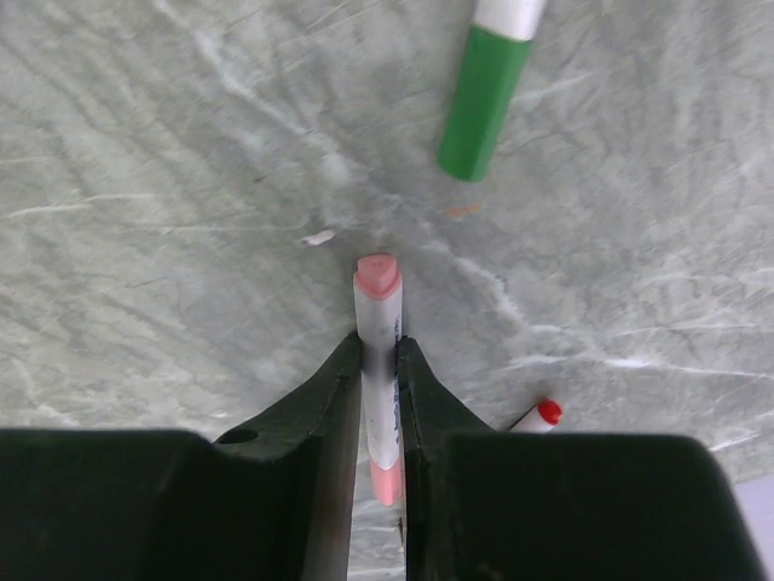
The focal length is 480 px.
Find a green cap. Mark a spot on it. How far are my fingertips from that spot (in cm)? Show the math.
Where the fingertips would meet: at (378, 347), depth ~ 14.9 cm
Green cap: at (492, 63), depth ~ 9.3 cm
Forward = object depth - fingertip depth = 9.3 - 14.9 = -5.6 cm
Right of the fingertips ~ 2.4 cm
Down from the fingertips ~ -6.3 cm
Distance = sqrt(forward**2 + right**2 + down**2) = sqrt((-5.6)**2 + 2.4**2 + (-6.3)**2) = 8.8 cm
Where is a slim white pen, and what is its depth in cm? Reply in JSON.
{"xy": [377, 277], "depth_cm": 12.5}
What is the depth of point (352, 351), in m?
0.129
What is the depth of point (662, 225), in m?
0.138
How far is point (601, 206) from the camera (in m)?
0.130
